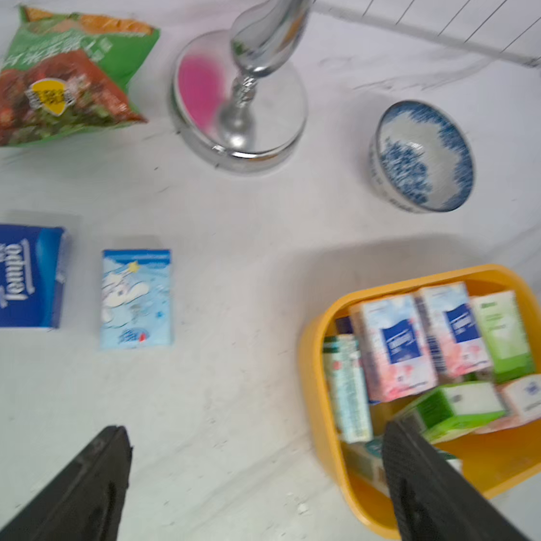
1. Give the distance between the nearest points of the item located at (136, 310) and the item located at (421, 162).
About 0.214 meters
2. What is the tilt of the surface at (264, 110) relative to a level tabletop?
About 1°
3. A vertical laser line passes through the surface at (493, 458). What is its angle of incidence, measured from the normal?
About 79°
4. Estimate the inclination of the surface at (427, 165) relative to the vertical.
About 34°
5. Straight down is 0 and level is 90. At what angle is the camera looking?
About 23°
